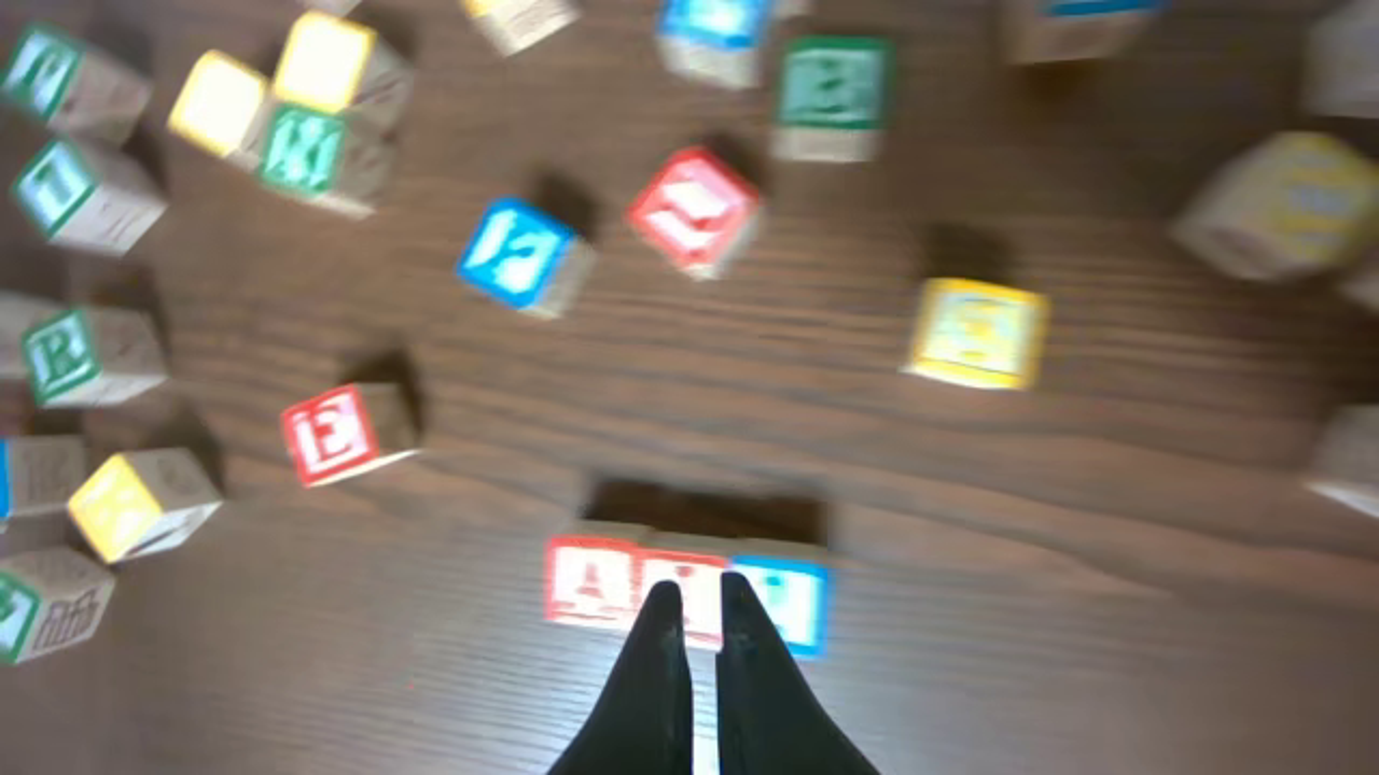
(1) The yellow cube @ [979, 332] sits toward which compass direction, east or west, if this photo was taken with the camera level and looking south?
Solution: west
(2) After a quarter turn to the right, which edge would the yellow cube @ [979, 332] be closer to, the bottom or top?
Solution: bottom
